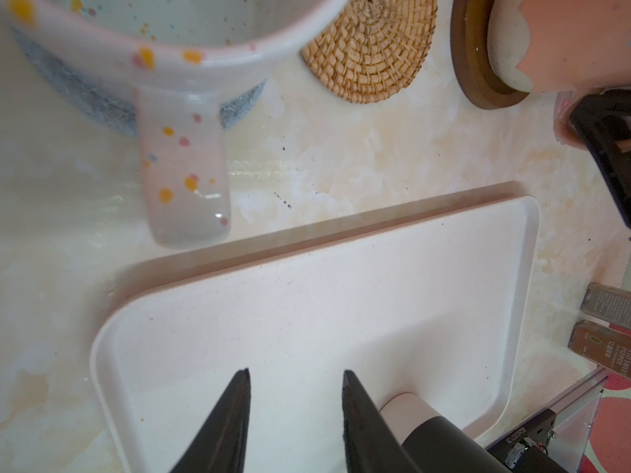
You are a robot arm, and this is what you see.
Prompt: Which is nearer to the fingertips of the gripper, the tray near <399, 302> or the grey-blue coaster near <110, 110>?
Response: Between the tray near <399, 302> and the grey-blue coaster near <110, 110>, the closer to the fingers is the grey-blue coaster.

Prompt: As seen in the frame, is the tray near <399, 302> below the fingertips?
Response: No.

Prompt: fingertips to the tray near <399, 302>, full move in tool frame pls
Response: The hand-frame displacement from the fingertips to the tray near <399, 302> is 8.7 cm right, 6.3 cm down and 11.2 cm forward.

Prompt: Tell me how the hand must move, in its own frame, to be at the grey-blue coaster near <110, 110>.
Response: The fingertips will meet the grey-blue coaster near <110, 110> after a gripper-frame move of 8.2 cm left, 8.0 cm up and 6.5 cm forward.

